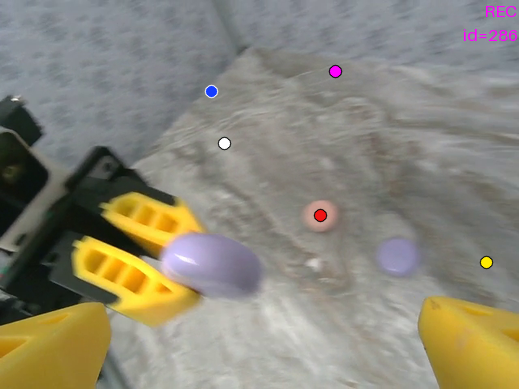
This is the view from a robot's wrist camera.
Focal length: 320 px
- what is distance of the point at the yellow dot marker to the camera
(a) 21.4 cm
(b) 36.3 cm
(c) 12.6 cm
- b
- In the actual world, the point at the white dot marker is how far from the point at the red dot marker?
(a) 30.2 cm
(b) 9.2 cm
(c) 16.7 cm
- a
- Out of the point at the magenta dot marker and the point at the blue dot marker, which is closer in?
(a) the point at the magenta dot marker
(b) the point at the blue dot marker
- a
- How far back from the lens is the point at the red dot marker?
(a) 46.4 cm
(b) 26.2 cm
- a
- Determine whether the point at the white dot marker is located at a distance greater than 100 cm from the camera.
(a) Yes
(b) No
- b
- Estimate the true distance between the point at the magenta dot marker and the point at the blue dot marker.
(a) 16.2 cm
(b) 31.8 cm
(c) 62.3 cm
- b
